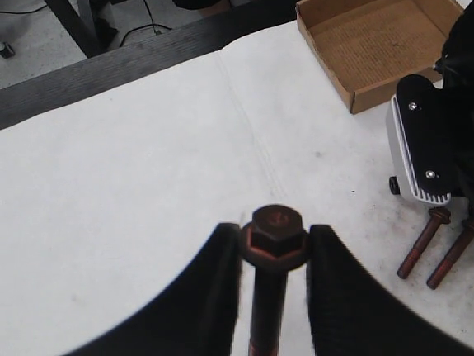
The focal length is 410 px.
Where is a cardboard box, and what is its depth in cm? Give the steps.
Location: (375, 38)
Edges: (318, 61), (457, 3)
Size in pixels = sqrt((457 - 318)^2 + (61 - 3)^2) = 151 px
True size ≈ 16.8 cm
Depth = focal length * true size / size in pixels = 410 * 16.8 / 151 = 45.6 cm
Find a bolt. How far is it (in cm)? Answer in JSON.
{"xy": [277, 225], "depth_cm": 10.5}
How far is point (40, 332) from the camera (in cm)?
36.8
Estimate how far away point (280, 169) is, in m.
0.422
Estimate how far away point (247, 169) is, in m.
0.426
